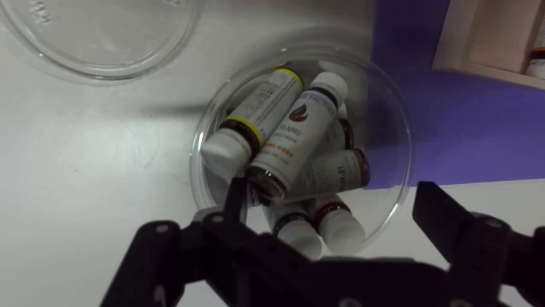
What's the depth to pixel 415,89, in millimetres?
around 236 millimetres
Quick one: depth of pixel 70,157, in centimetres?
around 20.8 centimetres
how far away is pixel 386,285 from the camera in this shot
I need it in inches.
around 3.4 inches
